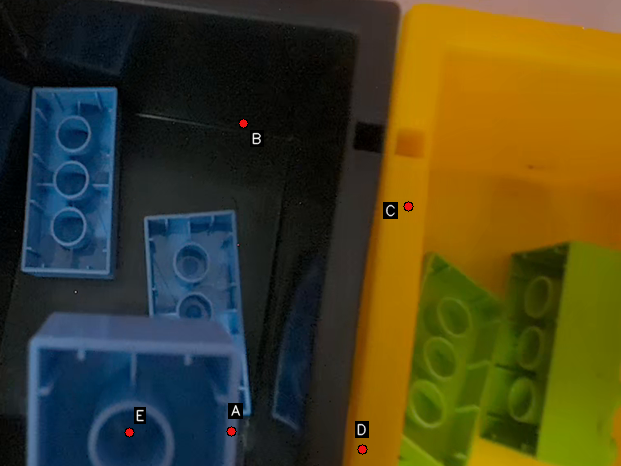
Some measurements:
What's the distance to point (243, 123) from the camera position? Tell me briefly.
Estimated at 0.213 meters.
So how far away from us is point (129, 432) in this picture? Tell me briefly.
Depth: 0.083 meters.
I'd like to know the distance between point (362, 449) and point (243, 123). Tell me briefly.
Just about 0.120 meters.
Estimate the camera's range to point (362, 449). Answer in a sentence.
The camera is 0.136 meters from point (362, 449).
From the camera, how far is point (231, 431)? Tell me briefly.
Estimated at 0.083 meters.
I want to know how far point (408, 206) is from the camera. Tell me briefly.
Close to 0.147 meters.
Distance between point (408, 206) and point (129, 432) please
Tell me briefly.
Somewhere around 0.088 meters.
